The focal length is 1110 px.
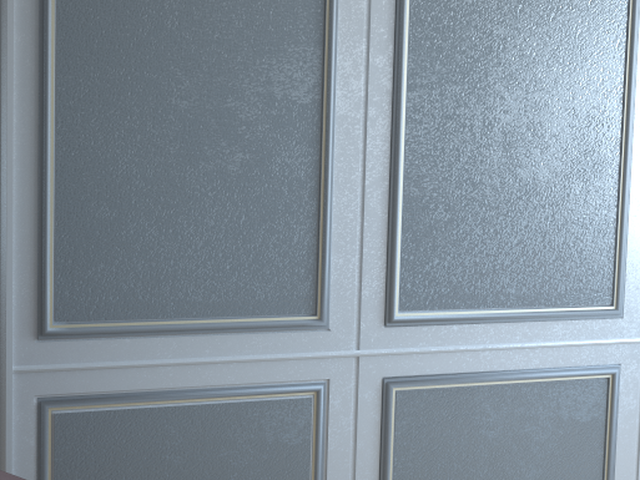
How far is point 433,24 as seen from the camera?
3277 mm

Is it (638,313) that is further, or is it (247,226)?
(638,313)

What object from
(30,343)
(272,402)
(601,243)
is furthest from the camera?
(601,243)

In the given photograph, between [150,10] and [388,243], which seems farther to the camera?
[388,243]

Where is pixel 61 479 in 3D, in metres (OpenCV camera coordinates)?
(-0.70, 0.65, 3.06)

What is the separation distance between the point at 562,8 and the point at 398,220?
2.80 feet

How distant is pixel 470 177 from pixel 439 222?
17 centimetres

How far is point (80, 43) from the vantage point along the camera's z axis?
2.96 metres

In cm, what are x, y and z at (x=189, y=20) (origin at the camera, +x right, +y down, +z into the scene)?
(-36, -60, 304)

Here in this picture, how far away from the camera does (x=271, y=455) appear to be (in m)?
3.25

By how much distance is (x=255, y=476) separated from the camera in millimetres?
3242

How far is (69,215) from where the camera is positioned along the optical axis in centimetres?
299

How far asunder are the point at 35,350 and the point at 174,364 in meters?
0.37

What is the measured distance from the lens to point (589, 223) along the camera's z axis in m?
3.53

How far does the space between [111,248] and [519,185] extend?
4.15ft

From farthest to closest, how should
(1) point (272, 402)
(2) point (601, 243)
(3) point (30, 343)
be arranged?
(2) point (601, 243)
(1) point (272, 402)
(3) point (30, 343)

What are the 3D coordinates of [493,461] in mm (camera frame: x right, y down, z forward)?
(553, 707, 3500)

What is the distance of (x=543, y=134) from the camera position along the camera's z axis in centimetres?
344

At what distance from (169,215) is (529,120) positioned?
116cm

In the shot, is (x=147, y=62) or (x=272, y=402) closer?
(x=147, y=62)

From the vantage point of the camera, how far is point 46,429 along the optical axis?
9.94 feet

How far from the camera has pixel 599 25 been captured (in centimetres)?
346

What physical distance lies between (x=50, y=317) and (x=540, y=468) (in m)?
1.63
